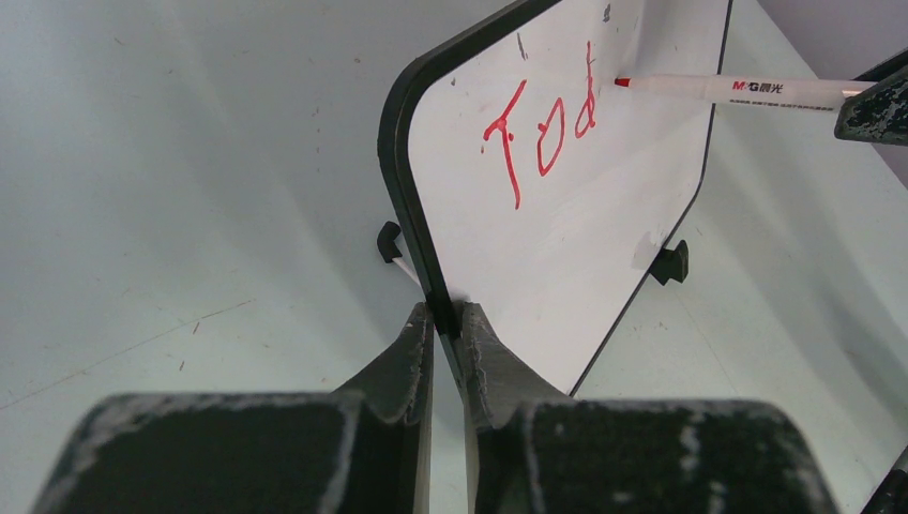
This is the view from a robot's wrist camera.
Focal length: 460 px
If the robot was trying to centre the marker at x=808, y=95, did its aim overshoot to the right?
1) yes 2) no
2
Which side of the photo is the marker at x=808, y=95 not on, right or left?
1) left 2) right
1
